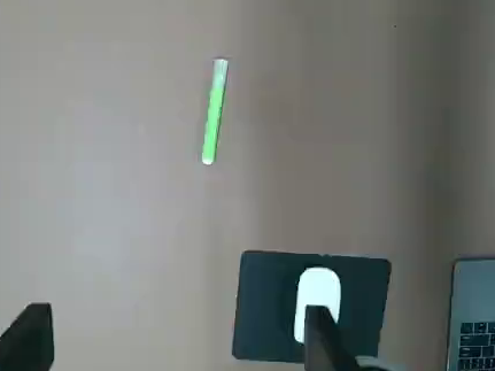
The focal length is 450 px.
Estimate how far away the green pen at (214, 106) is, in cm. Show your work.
Real size ≈ 13.6 cm
Endpoints: (207, 165), (221, 59)
Size in pixels = √((221 − 207)² + (165 − 59)²) = 107 px
Distance = focal length × real size ÷ size in pixels = 450 × 13.6 ÷ 107 = 57.2 cm
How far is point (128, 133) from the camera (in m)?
0.578
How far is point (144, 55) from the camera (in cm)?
56.1
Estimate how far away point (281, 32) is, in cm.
55.9
